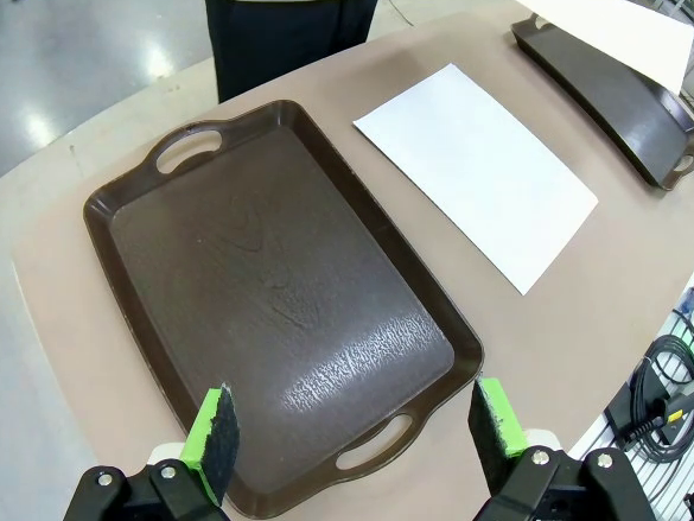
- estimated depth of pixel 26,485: 103 centimetres
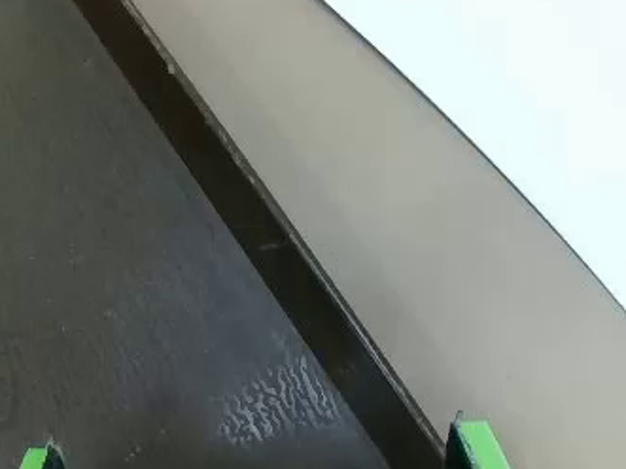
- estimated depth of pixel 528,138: 25 centimetres
